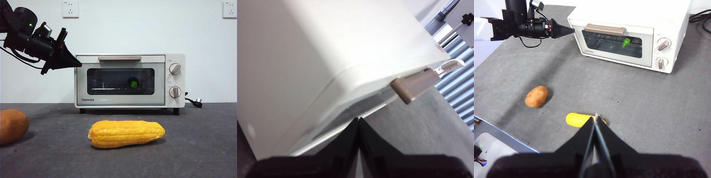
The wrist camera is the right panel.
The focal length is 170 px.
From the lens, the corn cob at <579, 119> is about 0.523 m away.
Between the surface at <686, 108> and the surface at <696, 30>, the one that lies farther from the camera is the surface at <696, 30>.
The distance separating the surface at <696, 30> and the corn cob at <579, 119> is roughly 0.587 m.
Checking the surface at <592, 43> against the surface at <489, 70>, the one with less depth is the surface at <592, 43>.
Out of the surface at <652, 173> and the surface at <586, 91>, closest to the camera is the surface at <652, 173>.
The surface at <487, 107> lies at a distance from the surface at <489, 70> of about 0.233 m.
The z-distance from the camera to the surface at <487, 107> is 0.690 m.
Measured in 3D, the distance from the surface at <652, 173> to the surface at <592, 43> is 0.606 m.
